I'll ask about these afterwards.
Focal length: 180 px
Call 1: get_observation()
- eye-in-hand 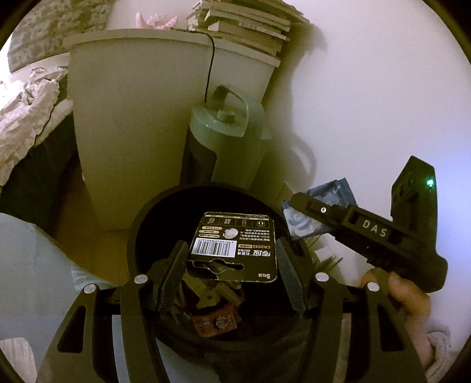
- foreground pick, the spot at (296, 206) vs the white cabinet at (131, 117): The spot at (296, 206)
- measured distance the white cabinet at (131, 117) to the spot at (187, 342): 19.5 inches
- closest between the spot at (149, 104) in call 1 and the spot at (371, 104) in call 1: The spot at (371, 104) in call 1
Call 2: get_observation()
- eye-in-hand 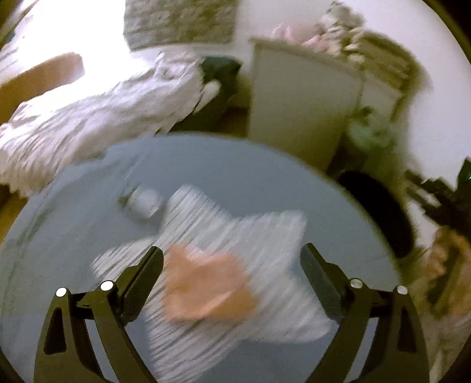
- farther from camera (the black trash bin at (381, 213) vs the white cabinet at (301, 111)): The white cabinet
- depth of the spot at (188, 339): 4.3 inches
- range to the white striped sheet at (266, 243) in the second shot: 7.2 inches
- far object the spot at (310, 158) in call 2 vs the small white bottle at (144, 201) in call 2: The spot at (310, 158) in call 2
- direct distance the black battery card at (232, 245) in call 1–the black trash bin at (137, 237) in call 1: 6.1 inches
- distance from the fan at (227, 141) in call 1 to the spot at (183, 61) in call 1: 9.8 inches
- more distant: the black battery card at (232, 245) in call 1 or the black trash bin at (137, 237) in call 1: The black trash bin
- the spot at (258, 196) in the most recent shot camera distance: 9.0 inches
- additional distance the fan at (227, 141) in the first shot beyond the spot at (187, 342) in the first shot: 8.3 inches
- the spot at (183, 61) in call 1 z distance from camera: 14.0 inches
